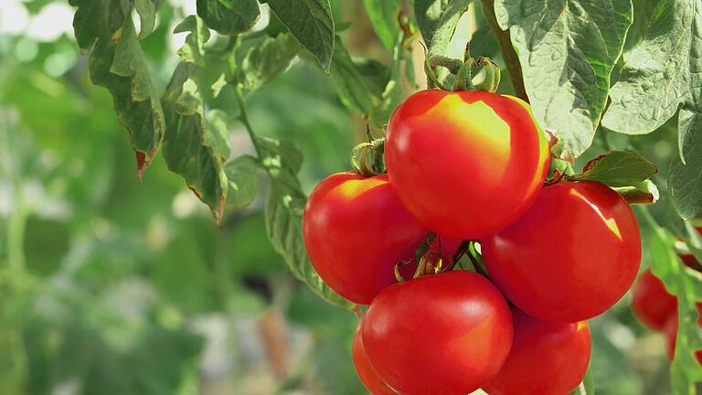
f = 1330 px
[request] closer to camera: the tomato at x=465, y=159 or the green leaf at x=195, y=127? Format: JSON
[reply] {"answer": "tomato"}
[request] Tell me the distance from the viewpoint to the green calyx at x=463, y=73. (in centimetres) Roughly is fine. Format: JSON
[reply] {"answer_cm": 58}
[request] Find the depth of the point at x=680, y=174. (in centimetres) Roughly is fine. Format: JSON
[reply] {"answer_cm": 61}
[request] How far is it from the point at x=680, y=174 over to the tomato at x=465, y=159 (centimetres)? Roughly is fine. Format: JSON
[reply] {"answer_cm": 11}
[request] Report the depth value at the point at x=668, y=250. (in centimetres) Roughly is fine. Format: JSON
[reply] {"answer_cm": 80}
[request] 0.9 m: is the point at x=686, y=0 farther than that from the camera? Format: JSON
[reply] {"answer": false}
